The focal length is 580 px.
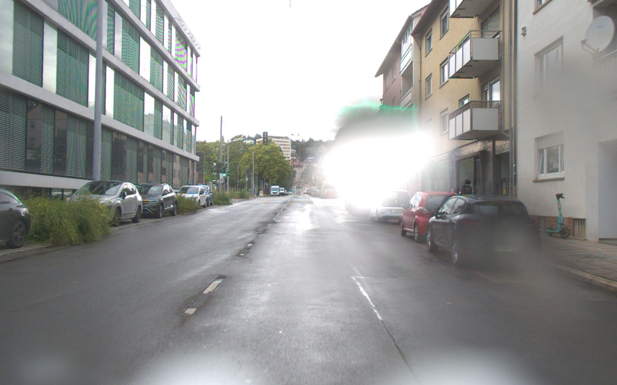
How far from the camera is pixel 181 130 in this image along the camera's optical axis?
179 feet

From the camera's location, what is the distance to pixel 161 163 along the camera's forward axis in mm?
47221

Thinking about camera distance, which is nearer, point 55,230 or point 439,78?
point 55,230

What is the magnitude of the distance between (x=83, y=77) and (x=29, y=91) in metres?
6.96

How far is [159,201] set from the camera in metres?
26.8

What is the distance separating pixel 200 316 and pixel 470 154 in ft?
74.7

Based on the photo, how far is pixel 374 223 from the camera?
2610cm

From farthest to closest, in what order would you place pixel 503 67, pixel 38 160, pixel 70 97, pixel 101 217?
pixel 70 97, pixel 38 160, pixel 503 67, pixel 101 217

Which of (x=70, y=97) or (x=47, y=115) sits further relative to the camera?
(x=70, y=97)

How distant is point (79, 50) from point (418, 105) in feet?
69.6

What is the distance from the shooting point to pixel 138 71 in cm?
4034

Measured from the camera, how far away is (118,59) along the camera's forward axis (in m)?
35.7

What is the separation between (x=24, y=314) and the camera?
7.01 meters

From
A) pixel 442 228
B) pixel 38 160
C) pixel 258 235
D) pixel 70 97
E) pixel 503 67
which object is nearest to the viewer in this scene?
pixel 442 228

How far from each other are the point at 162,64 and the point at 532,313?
43.9 metres

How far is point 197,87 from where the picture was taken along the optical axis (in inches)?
2382

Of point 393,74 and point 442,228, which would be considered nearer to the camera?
point 442,228

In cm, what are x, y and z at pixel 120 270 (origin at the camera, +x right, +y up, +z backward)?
(-339, -134, -1052)

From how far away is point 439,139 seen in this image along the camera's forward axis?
111 feet

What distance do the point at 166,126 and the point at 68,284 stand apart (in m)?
40.6

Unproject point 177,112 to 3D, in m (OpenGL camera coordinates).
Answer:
(-11.66, 6.78, -51.67)

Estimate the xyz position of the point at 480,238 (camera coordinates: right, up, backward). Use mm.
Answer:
(3483, -889, -11655)

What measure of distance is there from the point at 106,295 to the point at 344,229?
45.6 feet
